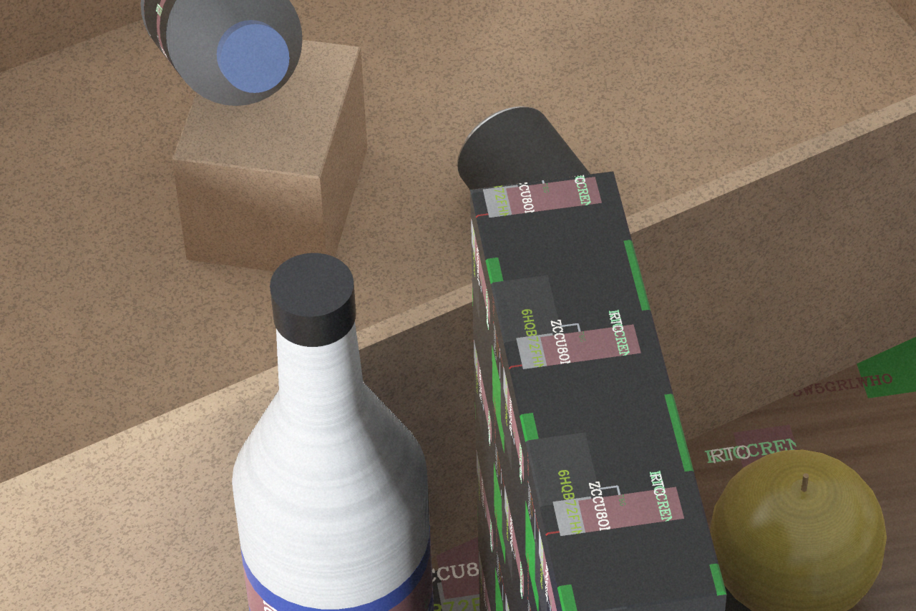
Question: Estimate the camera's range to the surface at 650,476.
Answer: The surface at 650,476 sits about 0.92 meters away.

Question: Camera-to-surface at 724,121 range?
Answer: Estimated at 1.43 meters.

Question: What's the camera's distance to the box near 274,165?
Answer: Close to 1.31 meters.

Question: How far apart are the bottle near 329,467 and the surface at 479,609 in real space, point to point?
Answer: I get 0.22 meters.

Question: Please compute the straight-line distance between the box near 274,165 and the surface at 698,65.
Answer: They're about 0.27 meters apart.

